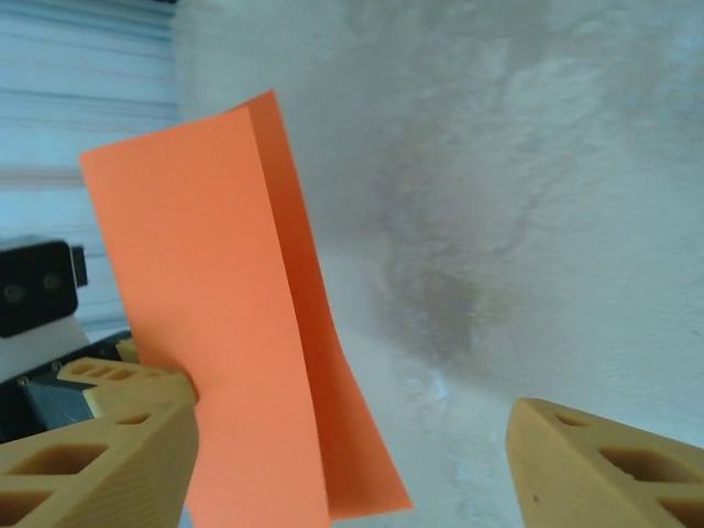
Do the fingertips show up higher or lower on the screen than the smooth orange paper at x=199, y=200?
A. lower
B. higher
A.

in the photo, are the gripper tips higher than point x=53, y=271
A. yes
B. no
B.

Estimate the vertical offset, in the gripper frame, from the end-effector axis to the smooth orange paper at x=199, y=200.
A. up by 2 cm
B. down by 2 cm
A.

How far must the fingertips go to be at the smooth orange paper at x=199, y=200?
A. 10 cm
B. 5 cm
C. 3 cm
A.

